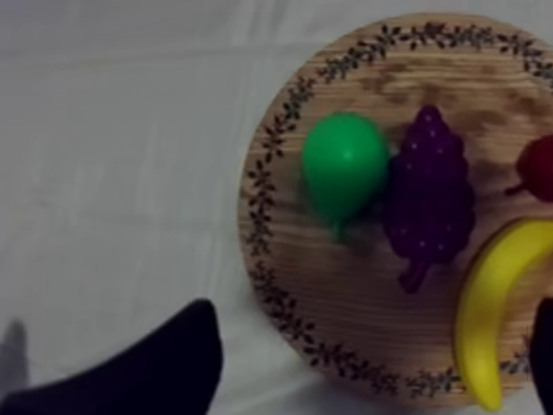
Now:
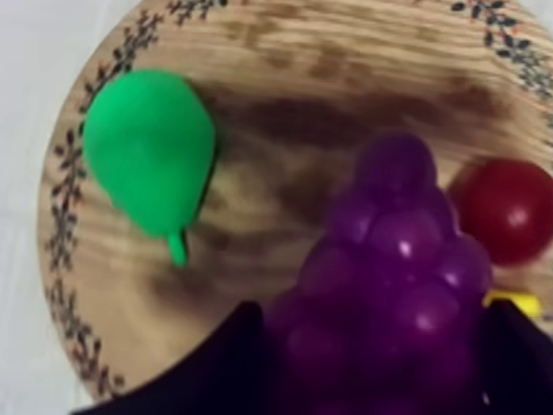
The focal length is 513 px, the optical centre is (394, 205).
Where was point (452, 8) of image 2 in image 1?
[500, 50]
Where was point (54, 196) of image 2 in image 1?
[251, 205]
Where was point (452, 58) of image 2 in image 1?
[506, 82]
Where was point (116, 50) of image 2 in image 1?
[285, 104]
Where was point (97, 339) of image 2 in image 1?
[292, 300]
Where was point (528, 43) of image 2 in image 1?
[552, 65]
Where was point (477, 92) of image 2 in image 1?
[525, 101]
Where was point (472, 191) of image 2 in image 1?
[529, 160]
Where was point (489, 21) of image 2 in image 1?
[524, 55]
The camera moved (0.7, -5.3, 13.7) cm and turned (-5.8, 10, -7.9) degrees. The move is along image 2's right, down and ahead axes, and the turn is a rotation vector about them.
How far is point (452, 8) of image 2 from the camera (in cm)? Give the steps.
Match in image 1: (500, 50)
Lens distortion: too large to triangulate
Estimated depth ≈ 23.7 cm
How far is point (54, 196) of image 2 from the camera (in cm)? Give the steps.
Match in image 1: (251, 205)
Lens distortion: too large to triangulate
Estimated depth ≈ 23.2 cm
